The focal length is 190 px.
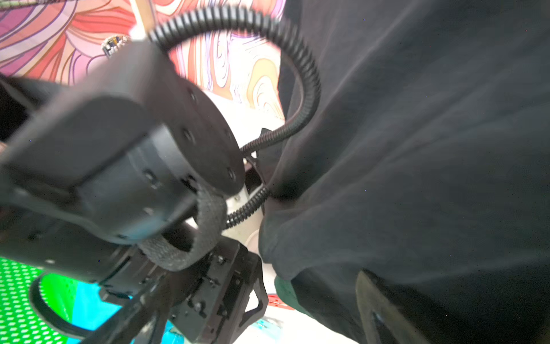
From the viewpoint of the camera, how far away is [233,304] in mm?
149

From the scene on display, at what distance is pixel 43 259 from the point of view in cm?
9.7

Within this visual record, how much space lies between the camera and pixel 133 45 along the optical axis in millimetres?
71

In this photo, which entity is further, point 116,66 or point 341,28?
point 341,28

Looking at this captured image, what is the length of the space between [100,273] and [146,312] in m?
0.074

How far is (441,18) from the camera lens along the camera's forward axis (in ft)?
0.217

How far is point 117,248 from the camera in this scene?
0.113 meters

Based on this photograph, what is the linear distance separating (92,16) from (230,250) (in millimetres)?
787

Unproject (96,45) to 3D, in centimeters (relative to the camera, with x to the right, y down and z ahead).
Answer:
(-51.9, -36.3, 59.1)

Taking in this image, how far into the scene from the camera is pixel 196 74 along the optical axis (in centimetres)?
76.7

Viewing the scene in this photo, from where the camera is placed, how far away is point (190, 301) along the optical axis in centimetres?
7.7

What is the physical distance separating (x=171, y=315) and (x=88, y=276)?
0.196ft

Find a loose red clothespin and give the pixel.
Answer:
[279, 302]

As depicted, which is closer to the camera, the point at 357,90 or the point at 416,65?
the point at 416,65

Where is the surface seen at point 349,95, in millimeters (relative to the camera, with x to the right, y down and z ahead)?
(45, -38, 104)

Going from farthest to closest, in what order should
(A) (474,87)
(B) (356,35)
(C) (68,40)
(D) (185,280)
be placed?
(C) (68,40) > (D) (185,280) > (B) (356,35) > (A) (474,87)

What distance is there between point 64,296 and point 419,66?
50.4 cm

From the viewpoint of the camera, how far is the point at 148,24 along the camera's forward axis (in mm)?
344
